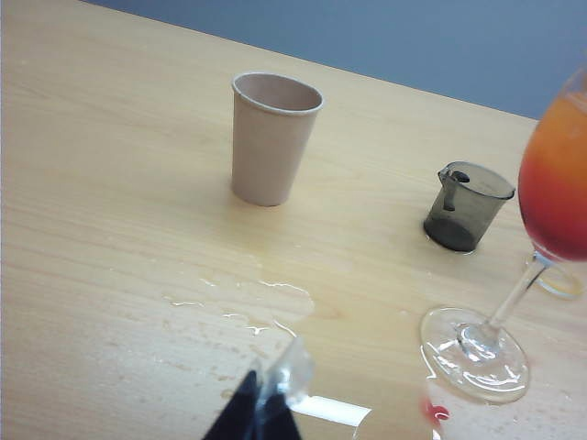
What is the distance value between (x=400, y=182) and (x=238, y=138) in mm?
198

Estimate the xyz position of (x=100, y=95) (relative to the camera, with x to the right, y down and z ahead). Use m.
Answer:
(-0.219, -0.137, 0.457)

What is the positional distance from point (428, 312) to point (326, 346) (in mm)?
88

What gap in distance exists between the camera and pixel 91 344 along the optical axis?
0.737 ft

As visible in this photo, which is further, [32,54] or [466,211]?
[32,54]

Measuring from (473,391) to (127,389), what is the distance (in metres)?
0.197

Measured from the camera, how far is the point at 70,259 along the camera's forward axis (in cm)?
26.8

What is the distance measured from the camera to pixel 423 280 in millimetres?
328

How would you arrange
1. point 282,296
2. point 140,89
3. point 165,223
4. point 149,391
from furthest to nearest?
point 140,89, point 165,223, point 282,296, point 149,391

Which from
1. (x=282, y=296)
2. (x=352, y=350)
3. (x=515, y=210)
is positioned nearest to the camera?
(x=352, y=350)

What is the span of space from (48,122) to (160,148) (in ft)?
0.343

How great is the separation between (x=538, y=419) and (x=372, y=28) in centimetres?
63.1

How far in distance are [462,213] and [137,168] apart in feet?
0.920

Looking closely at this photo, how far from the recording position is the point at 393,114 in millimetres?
616

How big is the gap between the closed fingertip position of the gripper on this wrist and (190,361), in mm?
149

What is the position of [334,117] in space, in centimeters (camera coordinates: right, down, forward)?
(4.4, -13.8, 55.5)

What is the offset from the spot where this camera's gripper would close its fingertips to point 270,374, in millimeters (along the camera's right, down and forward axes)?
(-8, 48, 138)

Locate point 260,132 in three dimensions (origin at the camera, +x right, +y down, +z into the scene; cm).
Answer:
(-3.0, -6.7, 31.3)

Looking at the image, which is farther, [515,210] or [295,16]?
[295,16]

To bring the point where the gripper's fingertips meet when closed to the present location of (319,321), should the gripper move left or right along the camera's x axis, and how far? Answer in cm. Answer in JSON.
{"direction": "right", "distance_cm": 2.1}

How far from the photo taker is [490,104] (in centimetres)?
75.3

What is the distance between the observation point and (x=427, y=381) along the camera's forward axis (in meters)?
0.252

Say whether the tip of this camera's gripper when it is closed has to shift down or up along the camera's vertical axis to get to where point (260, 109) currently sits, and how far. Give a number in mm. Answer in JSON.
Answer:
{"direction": "up", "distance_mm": 118}

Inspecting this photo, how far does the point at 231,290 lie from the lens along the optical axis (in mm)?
276

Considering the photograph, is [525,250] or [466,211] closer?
[466,211]

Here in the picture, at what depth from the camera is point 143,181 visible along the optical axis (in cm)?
35.1

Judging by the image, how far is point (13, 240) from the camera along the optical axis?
0.883 feet
